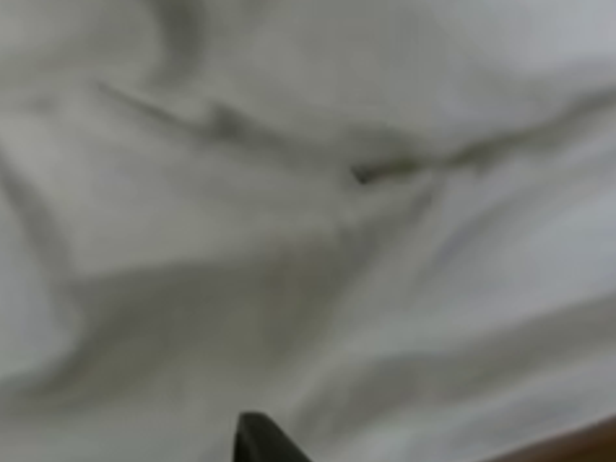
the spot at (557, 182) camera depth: 259 mm
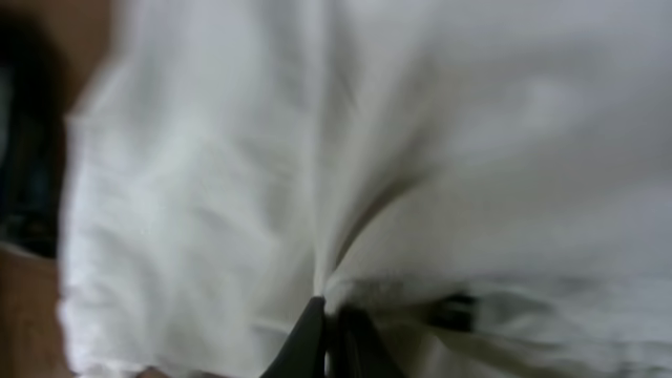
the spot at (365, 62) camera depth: 159 mm
